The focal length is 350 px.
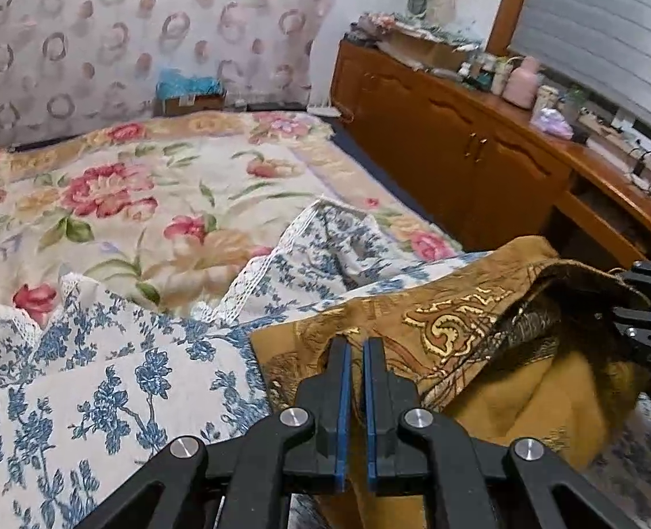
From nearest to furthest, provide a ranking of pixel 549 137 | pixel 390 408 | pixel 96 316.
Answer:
1. pixel 390 408
2. pixel 96 316
3. pixel 549 137

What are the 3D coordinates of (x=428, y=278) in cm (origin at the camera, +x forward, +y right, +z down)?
(29.7, 8.8, 1.2)

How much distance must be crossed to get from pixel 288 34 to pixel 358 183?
4.025 ft

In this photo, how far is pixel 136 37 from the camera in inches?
49.91

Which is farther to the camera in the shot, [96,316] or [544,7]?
[544,7]

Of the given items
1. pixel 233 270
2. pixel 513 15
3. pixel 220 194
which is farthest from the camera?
pixel 513 15

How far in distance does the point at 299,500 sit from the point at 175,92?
1744 millimetres

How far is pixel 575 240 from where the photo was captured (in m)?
1.131

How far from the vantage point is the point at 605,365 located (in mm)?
178

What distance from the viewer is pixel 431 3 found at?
1488 mm

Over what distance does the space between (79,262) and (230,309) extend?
1.110ft

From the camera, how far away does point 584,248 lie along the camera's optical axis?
1.111 metres

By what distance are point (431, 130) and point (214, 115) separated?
90.1 cm

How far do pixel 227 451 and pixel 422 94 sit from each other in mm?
1618

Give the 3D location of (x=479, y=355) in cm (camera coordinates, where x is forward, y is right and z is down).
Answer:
(13.9, 6.5, 3.9)

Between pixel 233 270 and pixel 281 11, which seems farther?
pixel 281 11

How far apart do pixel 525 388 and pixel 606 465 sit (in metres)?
0.134

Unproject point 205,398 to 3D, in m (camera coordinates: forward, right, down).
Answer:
(0.192, -0.072, 0.078)

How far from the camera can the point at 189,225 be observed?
0.701m

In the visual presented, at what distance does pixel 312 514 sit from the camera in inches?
5.97

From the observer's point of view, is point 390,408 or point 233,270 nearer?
point 390,408

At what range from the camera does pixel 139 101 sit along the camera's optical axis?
148.5cm

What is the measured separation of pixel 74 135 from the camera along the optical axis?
54.83 inches
